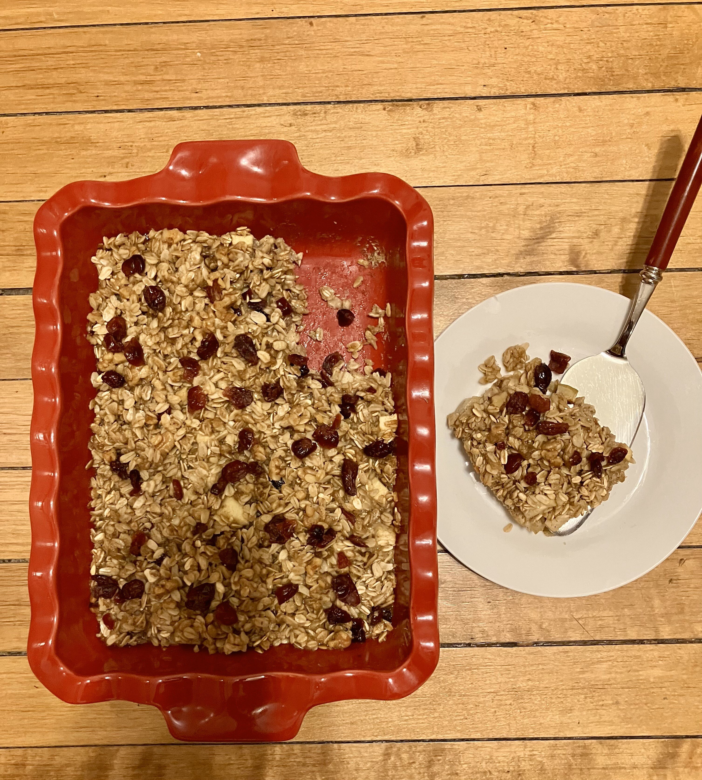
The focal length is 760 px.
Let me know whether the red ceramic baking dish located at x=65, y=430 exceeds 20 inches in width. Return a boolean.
False
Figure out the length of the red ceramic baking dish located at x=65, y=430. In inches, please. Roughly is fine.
15
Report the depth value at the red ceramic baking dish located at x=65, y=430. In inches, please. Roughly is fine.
18
